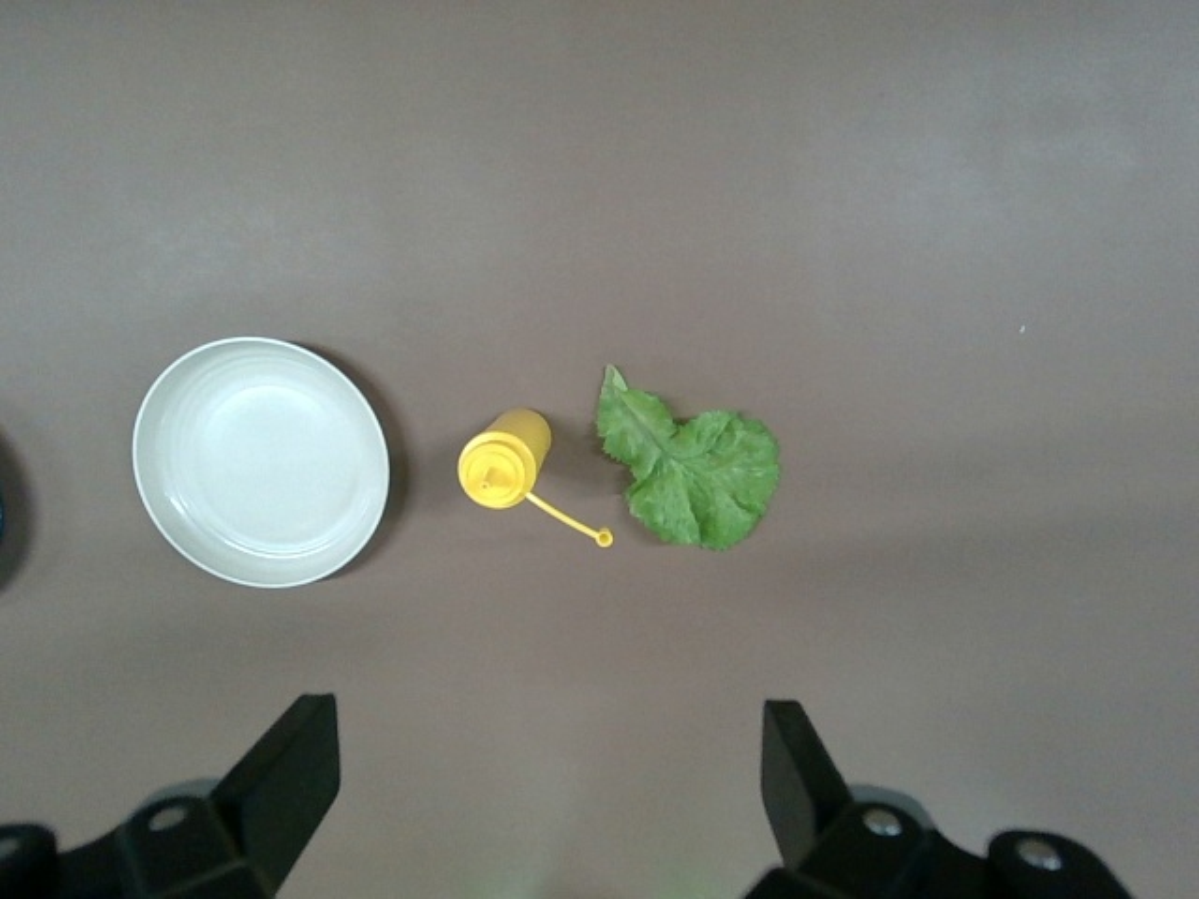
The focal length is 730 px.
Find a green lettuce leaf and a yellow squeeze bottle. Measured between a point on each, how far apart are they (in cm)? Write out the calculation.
Green lettuce leaf: pixel (705, 472), depth: about 56.4 cm
Yellow squeeze bottle: pixel (501, 459), depth: about 42.5 cm
Difference in the image plane: about 13.9 cm
Depth difference = 56.4 - 42.5 = 13.9 cm
Total distance = sqrt(difference in the image plane^2 + depth difference^2) = sqrt(13.9^2 + 13.9^2) = 19.7 cm
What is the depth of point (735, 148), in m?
0.53
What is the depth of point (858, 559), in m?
0.59
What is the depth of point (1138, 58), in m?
0.52
